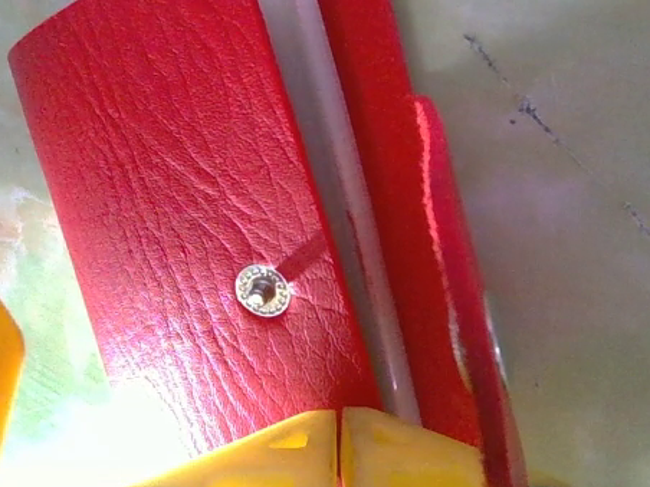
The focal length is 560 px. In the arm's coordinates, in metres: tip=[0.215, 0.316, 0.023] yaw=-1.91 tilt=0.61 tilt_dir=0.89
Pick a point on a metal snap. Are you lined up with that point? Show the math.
Metal snap: at (261, 290)
Where the gripper would land if lowered straight down: (377, 401)
Gap right in the picture ~ -0.012 m
Gap up in the picture ~ 0.024 m
Picture right, in the arm's axes = (cos(yaw), sin(yaw)) = (cos(-1.91), sin(-1.91)) = (-0.333, -0.943)
Picture up, in the arm's axes = (-sin(yaw), cos(yaw)) = (0.943, -0.333)
Move = gap right * picture right + gap up * picture up = -0.012 * (-0.333, -0.943) + 0.024 * (0.943, -0.333) = (0.027, 0.003) m
New position = tip + move = (0.215, 0.316) + (0.027, 0.003) = (0.242, 0.319) m
Length of the move = sqrt(0.027**2 + 0.003**2) = 0.027 m
Lined up (within 0.02 m)? 0.027 >= 0.02, so no
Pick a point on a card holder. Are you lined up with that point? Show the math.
Card holder: at (191, 173)
Where the gripper would land if lowered straight down: (377, 401)
Gap right in the picture ~ -0.024 m
Gap up in the picture ~ 0.044 m
Picture right, in the arm's axes = (cos(yaw), sin(yaw)) = (cos(-1.91), sin(-1.91)) = (-0.333, -0.943)
Picture up, in the arm's axes = (-sin(yaw), cos(yaw)) = (0.943, -0.333)
Move = gap right * picture right + gap up * picture up = -0.024 * (-0.333, -0.943) + 0.044 * (0.943, -0.333) = (0.049, 0.008) m
New position = tip + move = (0.215, 0.316) + (0.049, 0.008) = (0.264, 0.324) m
Length of the move = sqrt(0.049**2 + 0.008**2) = 0.050 m
Lined up (within 0.02 m)? 0.050 >= 0.02, so no
